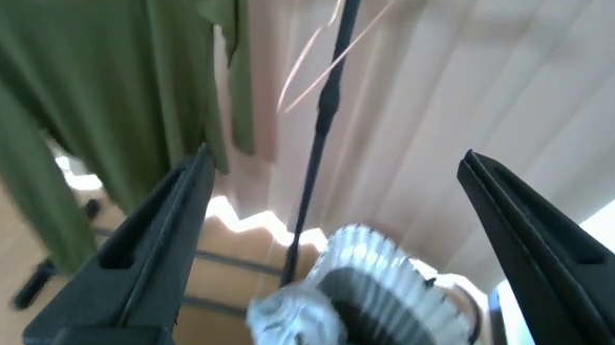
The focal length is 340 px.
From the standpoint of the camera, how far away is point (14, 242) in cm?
95.9

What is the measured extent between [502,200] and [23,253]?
1.214 metres

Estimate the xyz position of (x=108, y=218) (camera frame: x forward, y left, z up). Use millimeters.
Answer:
(1043, 607, -141)

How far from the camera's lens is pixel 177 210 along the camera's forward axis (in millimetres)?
116

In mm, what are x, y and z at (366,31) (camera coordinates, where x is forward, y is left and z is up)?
(654, -115, 271)

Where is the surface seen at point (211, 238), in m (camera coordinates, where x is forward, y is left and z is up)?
(1.054, 0.295, -0.204)

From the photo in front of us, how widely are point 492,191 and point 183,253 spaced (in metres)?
0.116

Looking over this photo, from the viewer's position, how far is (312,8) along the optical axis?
24.89 inches

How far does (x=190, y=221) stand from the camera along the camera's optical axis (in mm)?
126

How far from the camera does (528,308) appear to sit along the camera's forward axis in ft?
0.365

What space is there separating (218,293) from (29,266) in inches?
20.43

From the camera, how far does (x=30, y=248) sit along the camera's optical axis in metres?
0.958

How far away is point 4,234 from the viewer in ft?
3.172

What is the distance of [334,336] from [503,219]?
594 millimetres

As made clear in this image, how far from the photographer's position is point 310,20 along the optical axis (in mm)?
651

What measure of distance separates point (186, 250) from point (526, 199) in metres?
0.121

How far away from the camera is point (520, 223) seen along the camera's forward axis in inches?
4.38
